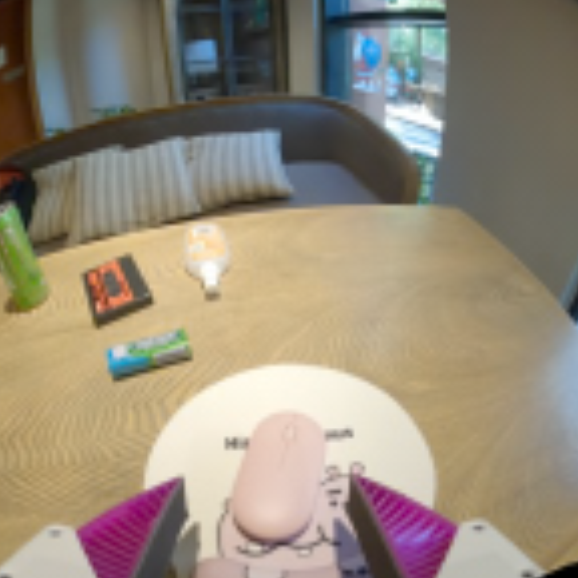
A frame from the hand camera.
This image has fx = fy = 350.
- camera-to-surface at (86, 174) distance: 106.4 centimetres.
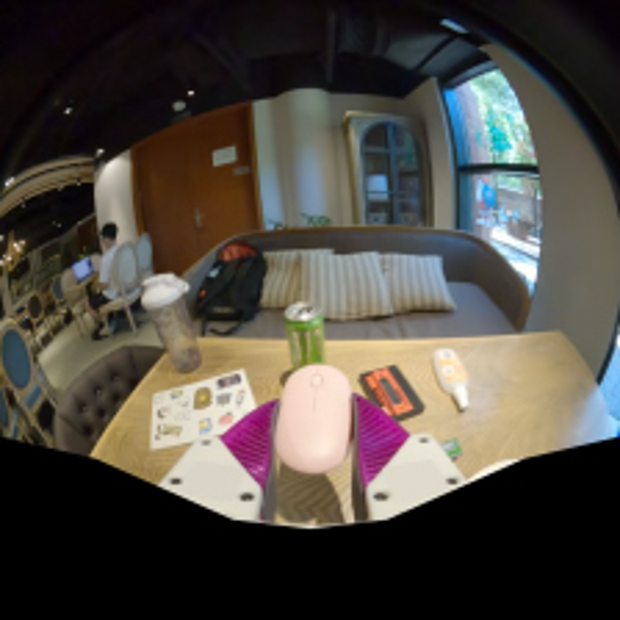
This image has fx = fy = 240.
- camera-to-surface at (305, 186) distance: 250.0 centimetres.
